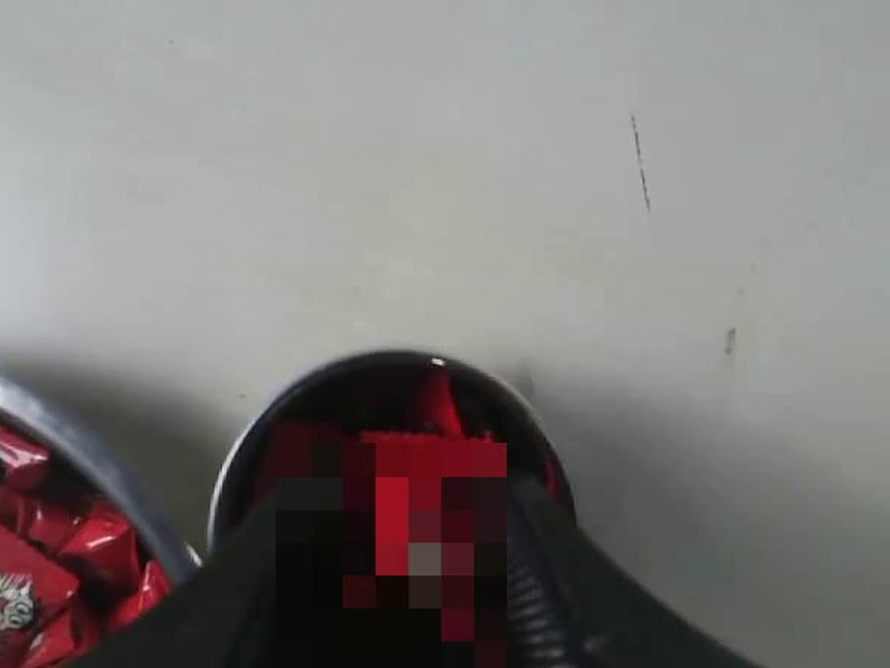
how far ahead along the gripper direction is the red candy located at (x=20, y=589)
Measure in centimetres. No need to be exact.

about 5 cm

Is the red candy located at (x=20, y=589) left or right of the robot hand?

left

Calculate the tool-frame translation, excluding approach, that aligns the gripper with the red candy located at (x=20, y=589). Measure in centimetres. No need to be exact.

left: 10 cm; down: 5 cm

